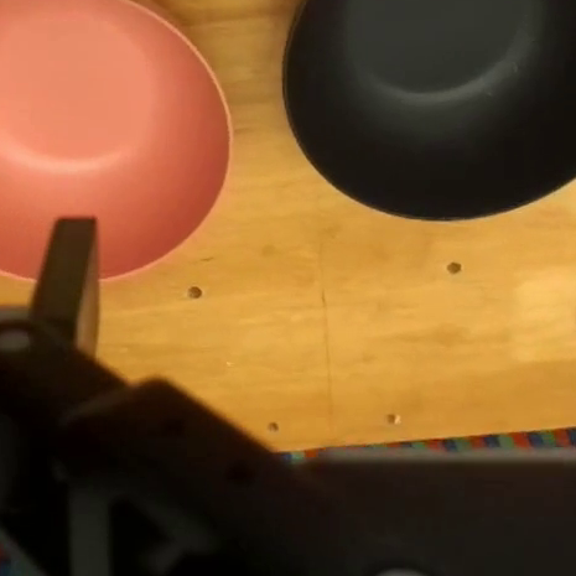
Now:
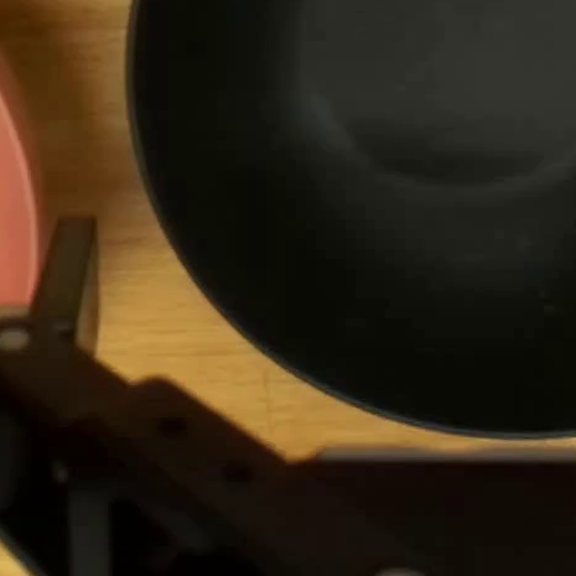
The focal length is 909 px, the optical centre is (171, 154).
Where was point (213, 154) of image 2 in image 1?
[309, 96]
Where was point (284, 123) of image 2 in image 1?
[337, 70]
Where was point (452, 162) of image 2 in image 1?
[423, 83]
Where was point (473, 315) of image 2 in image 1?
[435, 163]
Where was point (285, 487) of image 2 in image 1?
on the gripper
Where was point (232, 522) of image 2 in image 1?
on the gripper
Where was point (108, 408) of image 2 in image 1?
on the gripper
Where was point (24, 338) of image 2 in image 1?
on the gripper
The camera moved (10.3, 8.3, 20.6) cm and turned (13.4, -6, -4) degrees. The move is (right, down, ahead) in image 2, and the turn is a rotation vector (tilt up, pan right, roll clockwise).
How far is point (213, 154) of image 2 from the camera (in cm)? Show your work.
In image 1: (309, 96)
Lens distortion: small
Without the rotation = (309, 96) rotated by (-13.4, 6, 4) degrees = (408, 325)
Parallax in x = 408 - 213 = 195 px
Pixels from centre = 408 - 171 = 237 px
Depth = (focal length · move right - pixels from centre · move ahead) / parallax = (909 · 10.3 - 237 · 20.6) / 195 = (9362.7 - 4882.2) / 195 = 4480.5 / 195 = 23.0 cm
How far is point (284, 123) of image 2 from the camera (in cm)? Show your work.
In image 1: (337, 70)
Lens distortion: small
Without the rotation = (337, 70) rotated by (-13.4, 6, 4) degrees = (438, 300)
Parallax in y = 300 - 123 = 177 px
Pixels from centre = 300 - 154 = 146 px
Depth = (focal length · move down - pixels from centre · move ahead) / parallax = (909 · 8.3 - 146 · 20.6) / 177 = (7544.7 - 3007.6) / 177 = 4537.1 / 177 = 25.6 cm
